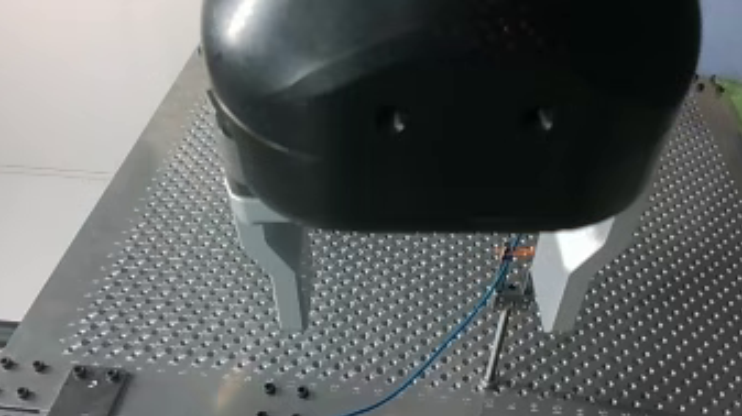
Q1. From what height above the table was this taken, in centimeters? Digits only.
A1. 49.3

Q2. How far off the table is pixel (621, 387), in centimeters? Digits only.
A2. 0.0

